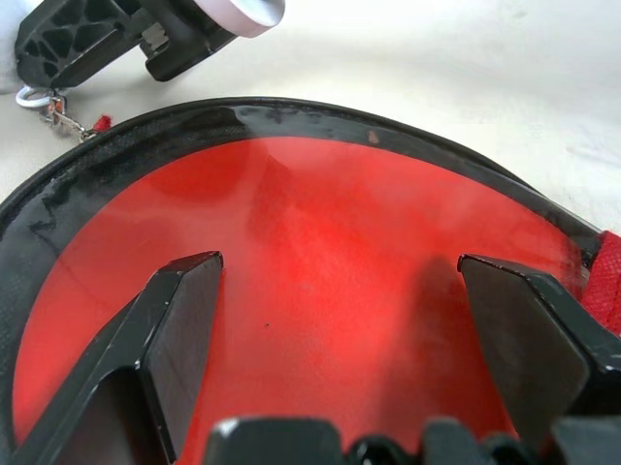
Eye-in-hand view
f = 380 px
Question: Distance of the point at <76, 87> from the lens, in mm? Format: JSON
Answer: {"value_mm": 158}

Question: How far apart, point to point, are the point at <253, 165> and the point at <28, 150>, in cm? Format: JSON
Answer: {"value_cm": 8.6}

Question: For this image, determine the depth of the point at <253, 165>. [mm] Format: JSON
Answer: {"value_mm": 132}

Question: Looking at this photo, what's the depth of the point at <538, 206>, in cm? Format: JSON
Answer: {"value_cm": 12.9}

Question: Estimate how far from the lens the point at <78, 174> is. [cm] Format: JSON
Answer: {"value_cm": 11.8}

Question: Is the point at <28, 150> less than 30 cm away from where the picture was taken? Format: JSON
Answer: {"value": true}

